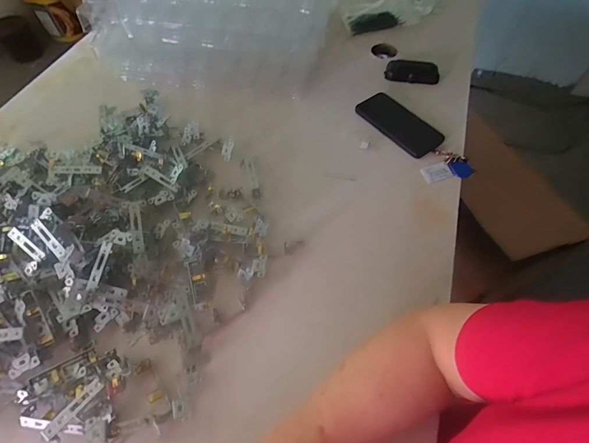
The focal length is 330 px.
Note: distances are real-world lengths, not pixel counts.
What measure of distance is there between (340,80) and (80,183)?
0.515 metres

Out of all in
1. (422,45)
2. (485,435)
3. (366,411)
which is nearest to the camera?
(485,435)

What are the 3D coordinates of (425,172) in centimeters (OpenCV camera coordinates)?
(22.4, -8.3, 56.8)

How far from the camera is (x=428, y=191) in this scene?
21.60 inches

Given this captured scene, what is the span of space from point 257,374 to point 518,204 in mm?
1113

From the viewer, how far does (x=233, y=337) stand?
0.433m

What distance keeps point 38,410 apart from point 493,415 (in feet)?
1.491

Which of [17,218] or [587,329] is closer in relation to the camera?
[587,329]

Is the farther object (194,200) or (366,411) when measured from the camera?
(194,200)

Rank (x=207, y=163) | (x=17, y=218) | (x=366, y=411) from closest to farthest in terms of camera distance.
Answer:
(x=366, y=411) → (x=17, y=218) → (x=207, y=163)

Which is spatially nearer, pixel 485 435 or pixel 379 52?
pixel 485 435

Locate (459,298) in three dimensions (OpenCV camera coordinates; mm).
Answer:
(466, 216, 941)

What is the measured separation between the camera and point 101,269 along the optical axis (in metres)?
0.428

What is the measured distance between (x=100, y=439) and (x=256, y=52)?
619 mm

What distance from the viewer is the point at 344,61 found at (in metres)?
0.715

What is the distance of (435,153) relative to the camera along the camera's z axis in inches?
23.55

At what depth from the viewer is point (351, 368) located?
0.362m

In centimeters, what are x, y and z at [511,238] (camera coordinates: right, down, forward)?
(86.7, 6.6, 132.9)

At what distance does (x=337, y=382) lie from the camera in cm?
35.7

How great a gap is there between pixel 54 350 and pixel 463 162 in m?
0.663

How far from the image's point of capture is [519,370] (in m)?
0.261

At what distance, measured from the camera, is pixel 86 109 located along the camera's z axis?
2.298 feet

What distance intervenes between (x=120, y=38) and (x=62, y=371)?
0.588m
